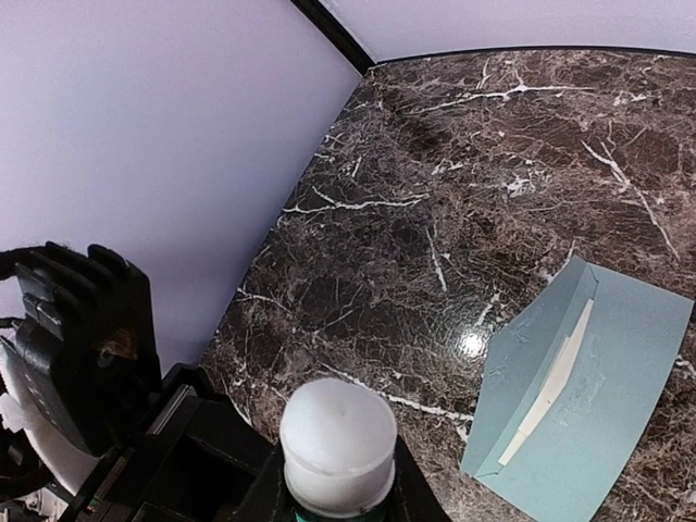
closest to lens, the letter @ x=551, y=381 or the pale teal envelope @ x=598, y=409:
pale teal envelope
closest to lens, pixel x=584, y=84 or the glue stick @ x=337, y=435:
glue stick @ x=337, y=435
closest to lens, pixel x=295, y=97 or pixel x=550, y=66:
pixel x=550, y=66
closest to lens, pixel x=159, y=492 or pixel x=308, y=314:
pixel x=159, y=492
closest to lens, pixel x=128, y=20 or pixel x=554, y=339:
pixel x=554, y=339
distance from pixel x=295, y=97 to pixel x=159, y=492 (cm):
67.5
distance between the letter @ x=551, y=381 and the glue stick @ x=337, y=435 (cm):
28.9
the pale teal envelope @ x=598, y=409 to pixel x=550, y=66 straight line (cm):
42.4
